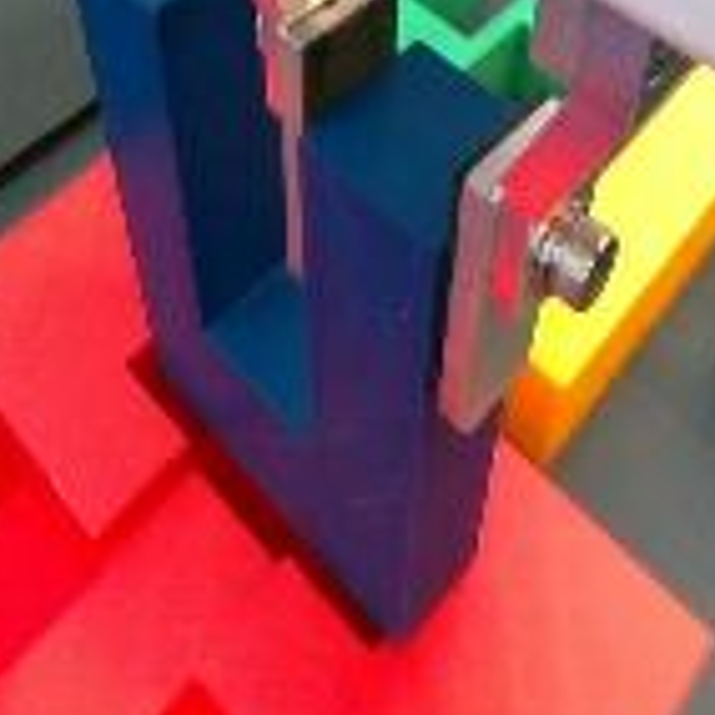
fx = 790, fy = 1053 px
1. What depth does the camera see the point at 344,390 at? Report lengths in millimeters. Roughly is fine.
about 162 mm
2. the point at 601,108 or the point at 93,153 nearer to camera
the point at 601,108
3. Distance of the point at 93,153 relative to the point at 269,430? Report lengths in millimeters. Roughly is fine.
about 219 mm
